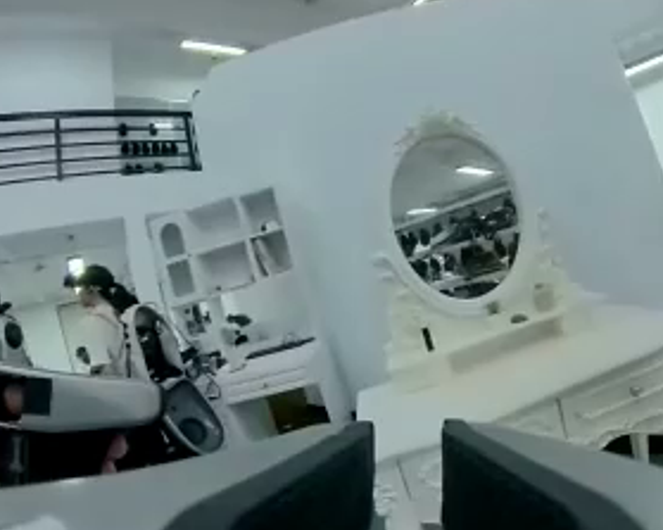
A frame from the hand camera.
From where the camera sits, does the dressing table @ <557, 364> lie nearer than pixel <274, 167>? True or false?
true
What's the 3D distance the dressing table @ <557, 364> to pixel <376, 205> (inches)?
28.3 in
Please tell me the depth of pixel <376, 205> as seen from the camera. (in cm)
114.8 cm
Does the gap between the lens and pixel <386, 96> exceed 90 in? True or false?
false
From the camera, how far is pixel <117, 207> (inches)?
135.2 in
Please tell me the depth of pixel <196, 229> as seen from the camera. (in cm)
252.0 cm
